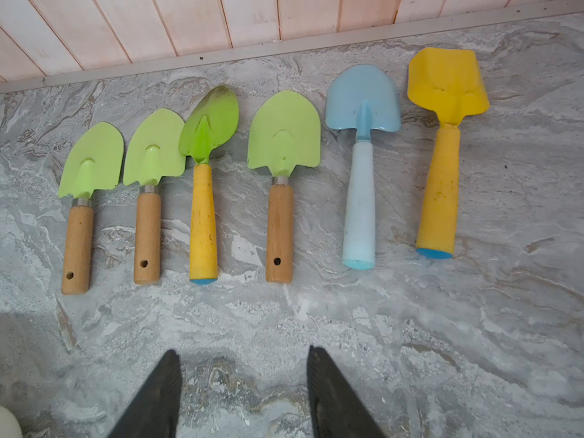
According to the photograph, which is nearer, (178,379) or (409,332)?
(178,379)

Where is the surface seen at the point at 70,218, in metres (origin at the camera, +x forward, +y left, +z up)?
(0.263, 0.219, 0.000)

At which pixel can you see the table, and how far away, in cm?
(526, 349), 24.8 cm

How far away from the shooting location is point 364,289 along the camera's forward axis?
0.262 m

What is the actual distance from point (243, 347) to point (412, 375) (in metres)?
0.131

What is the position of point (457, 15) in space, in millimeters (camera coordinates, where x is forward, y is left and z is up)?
(355, -186, 218)

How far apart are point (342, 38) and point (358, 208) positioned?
21.7cm

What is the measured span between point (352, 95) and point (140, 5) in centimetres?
26.2

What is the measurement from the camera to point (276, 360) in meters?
0.248

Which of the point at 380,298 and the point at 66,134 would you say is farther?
the point at 66,134

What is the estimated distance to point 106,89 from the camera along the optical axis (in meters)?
0.335

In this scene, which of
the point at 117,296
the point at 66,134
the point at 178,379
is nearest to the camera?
the point at 178,379

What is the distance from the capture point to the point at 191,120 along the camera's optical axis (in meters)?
0.303

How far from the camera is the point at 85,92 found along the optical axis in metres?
0.336

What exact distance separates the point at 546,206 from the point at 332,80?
21.5 centimetres

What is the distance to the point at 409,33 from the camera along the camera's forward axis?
34.7 centimetres

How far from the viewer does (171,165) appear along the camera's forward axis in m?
0.285

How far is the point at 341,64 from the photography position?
0.327 metres
